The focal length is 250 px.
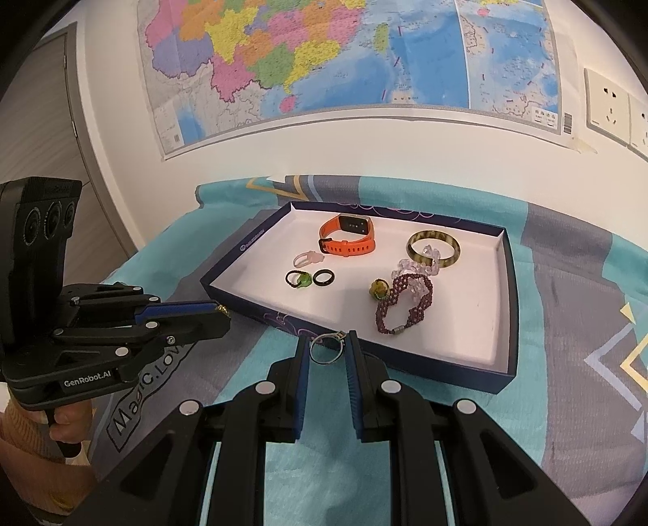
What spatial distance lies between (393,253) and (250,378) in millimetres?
196

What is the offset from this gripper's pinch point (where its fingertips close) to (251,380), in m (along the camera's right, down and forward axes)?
(-0.062, 0.046, 0.056)

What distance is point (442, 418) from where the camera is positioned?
2.63 inches

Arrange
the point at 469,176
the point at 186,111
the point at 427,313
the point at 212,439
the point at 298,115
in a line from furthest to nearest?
the point at 186,111, the point at 298,115, the point at 469,176, the point at 427,313, the point at 212,439

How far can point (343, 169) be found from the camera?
14.60 inches

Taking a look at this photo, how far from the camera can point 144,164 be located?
65.2 cm

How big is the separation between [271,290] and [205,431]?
0.202 m

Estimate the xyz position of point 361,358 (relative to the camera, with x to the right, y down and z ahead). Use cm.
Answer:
(1.4, 3.2, 9.7)

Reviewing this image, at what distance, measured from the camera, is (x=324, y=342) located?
0.193 m

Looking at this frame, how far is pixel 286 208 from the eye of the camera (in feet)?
1.154

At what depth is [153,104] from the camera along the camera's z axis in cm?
44.1

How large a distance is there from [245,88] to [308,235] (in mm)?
314

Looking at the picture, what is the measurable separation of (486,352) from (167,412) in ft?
0.901

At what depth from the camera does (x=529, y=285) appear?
0.196 meters

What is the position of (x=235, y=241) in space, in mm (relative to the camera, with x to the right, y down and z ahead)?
(-135, -58, 353)

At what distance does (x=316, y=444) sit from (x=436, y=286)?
0.176 meters

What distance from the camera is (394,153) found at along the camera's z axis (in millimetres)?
316

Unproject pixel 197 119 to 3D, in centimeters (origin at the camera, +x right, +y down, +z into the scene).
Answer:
(-29.5, -36.9, 42.7)

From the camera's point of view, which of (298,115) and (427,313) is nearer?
(427,313)

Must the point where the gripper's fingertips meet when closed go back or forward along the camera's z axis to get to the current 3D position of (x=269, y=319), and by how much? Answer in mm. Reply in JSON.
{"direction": "forward", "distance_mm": 82}

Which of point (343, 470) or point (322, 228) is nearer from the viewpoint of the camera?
point (343, 470)

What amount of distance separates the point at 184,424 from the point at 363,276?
0.710 feet

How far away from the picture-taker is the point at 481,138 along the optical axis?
23.8cm

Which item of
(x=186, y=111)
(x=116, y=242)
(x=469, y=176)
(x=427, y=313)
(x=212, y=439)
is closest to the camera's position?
(x=212, y=439)

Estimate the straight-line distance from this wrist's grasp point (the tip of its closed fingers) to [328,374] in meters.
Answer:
0.062

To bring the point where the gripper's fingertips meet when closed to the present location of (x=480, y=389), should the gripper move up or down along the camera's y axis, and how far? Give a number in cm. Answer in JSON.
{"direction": "down", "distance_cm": 4.2}
